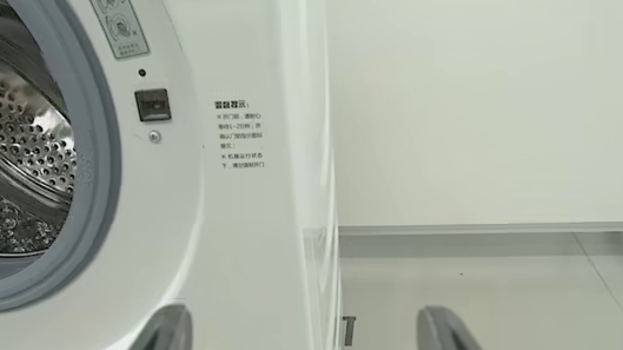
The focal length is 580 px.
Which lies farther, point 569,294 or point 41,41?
point 569,294

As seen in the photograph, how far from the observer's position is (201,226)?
404 millimetres

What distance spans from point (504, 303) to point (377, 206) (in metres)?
0.277

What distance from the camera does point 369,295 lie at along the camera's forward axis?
1.018 metres

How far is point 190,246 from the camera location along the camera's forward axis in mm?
420

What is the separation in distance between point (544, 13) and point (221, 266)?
73.1 cm

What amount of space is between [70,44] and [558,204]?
2.900 ft

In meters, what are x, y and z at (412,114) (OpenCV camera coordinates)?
(0.163, -0.094, 1.007)

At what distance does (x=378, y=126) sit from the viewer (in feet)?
3.340

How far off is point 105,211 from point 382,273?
74.3 cm

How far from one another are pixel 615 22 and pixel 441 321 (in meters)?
0.967

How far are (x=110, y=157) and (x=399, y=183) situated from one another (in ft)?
2.304

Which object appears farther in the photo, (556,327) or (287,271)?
(556,327)

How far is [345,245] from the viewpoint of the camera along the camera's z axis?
1170 mm

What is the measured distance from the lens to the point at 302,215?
0.405m

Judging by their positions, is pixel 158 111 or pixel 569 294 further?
pixel 569 294

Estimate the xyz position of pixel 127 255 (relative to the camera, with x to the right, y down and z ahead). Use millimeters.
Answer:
(-142, 59, 436)

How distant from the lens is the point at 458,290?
1009 millimetres

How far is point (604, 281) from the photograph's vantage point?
100.2 cm

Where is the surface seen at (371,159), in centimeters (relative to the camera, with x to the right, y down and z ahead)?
(10.1, -2.4, 103.8)

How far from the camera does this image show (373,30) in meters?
0.971
